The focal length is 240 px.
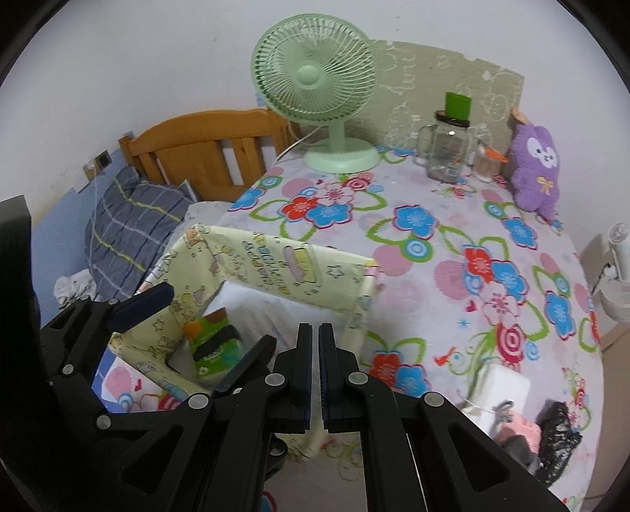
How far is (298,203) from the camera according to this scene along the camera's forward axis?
0.41 meters

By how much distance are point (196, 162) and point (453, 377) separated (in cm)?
95.9

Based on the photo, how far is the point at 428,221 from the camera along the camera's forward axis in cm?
34.7

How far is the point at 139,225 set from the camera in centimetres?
70.9

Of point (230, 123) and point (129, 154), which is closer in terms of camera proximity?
point (230, 123)

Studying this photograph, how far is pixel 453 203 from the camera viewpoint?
1.231 feet

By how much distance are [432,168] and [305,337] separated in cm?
45.7

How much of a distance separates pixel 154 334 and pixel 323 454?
0.20 m

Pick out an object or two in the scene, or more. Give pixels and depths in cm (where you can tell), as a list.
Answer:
- black bag (559, 436)
- green tissue pack (212, 346): 21.9 cm
- purple plush toy (538, 169)
- pale yellow fabric box (276, 268): 23.1 cm

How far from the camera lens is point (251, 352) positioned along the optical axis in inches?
4.50

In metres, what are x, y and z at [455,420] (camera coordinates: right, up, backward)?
(0.043, -0.046, -0.054)

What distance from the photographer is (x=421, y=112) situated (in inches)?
17.27

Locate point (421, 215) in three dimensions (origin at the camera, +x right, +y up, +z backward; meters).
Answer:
(0.174, 0.087, -0.357)

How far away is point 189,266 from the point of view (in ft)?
0.78

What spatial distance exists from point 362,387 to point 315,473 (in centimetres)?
16.8

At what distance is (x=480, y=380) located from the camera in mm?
180

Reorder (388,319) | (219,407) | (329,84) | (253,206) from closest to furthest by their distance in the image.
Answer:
(219,407) → (388,319) → (329,84) → (253,206)

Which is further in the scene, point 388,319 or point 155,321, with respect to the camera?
point 388,319
